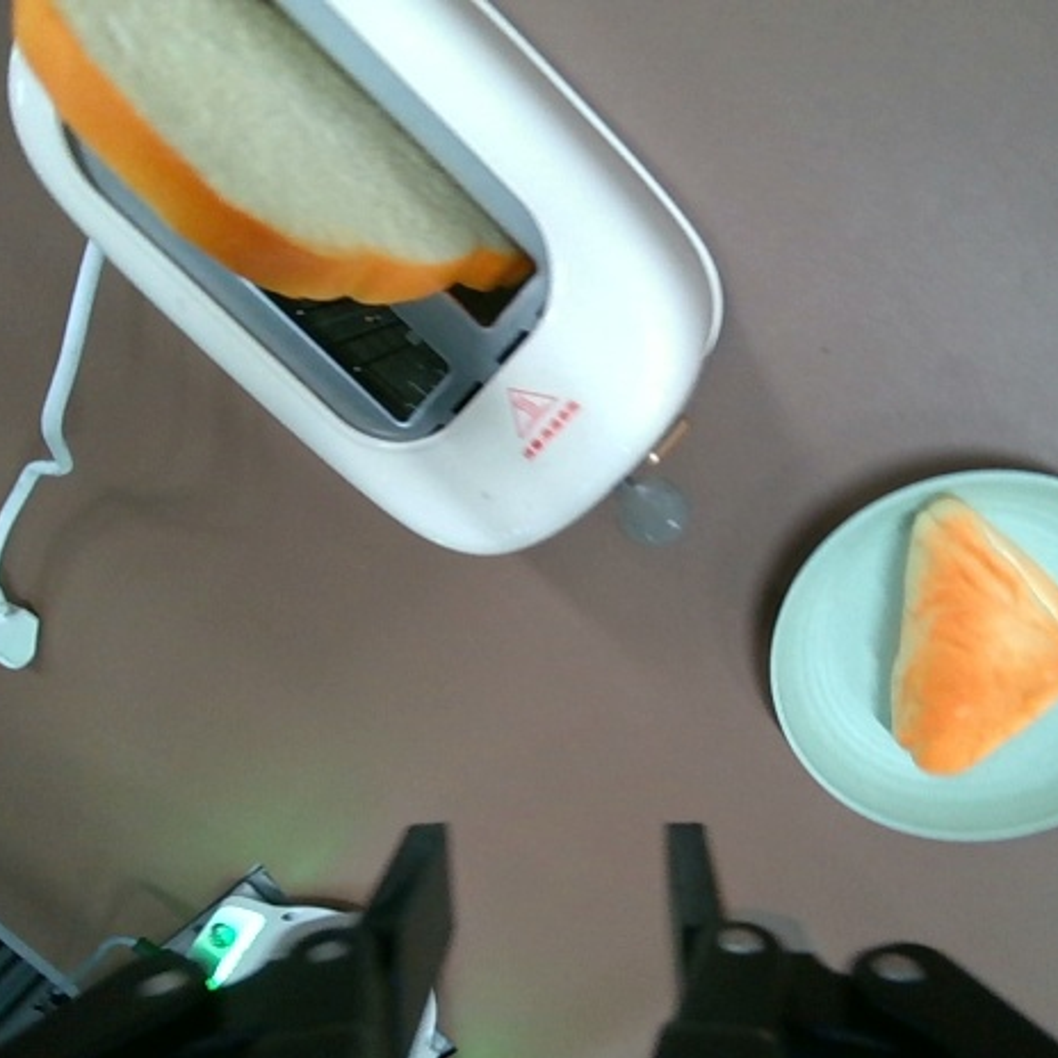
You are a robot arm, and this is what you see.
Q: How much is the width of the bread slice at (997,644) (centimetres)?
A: Approximately 9.7 cm
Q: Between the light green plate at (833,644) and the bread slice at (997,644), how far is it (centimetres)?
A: Approximately 8.3 cm
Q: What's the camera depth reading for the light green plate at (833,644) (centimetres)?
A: Approximately 45.9 cm
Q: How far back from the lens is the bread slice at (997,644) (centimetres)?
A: Approximately 40.7 cm
